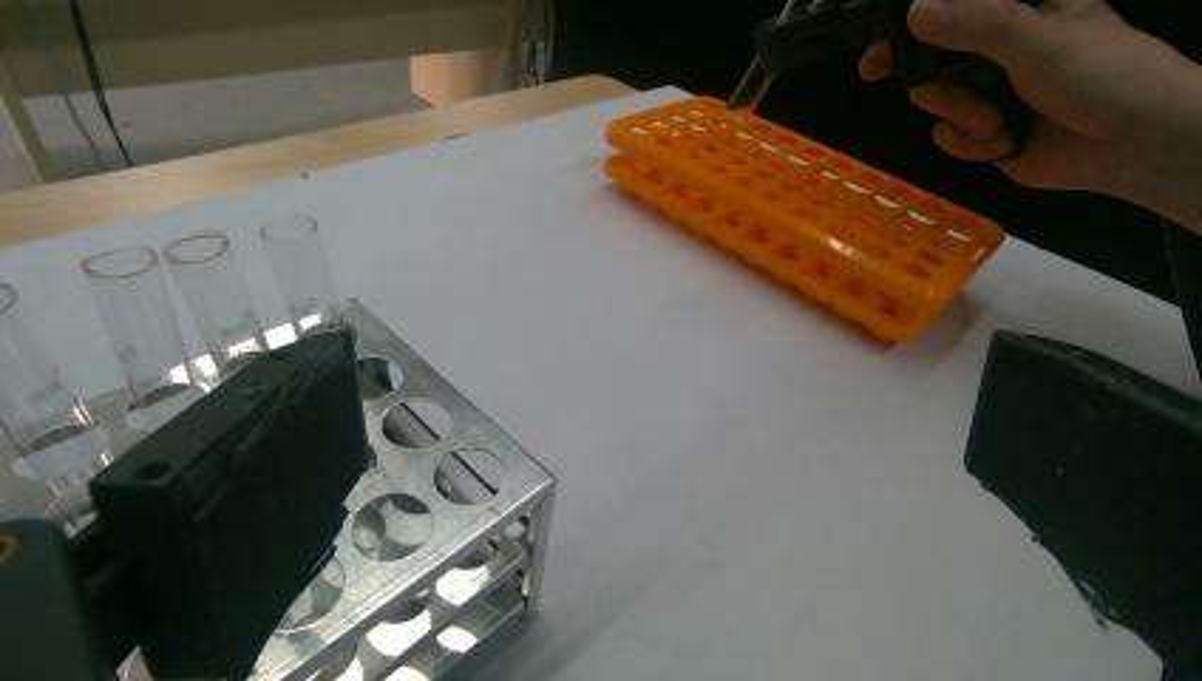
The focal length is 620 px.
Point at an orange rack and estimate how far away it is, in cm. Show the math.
Position in the image: (809, 214)
Opposite edges: (607, 134), (956, 291)
Apparent size = sqrt((956 - 607)**2 + (291 - 134)**2) = 383 px
Real size ~ 23.5 cm
Depth = focal length * real size / apparent size = 620 * 23.5 / 383 = 38.0 cm
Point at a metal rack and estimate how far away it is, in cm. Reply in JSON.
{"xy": [455, 483], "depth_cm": 16.2}
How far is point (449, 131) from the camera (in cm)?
53.1
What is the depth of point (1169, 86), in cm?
27.1
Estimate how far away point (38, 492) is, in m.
0.141
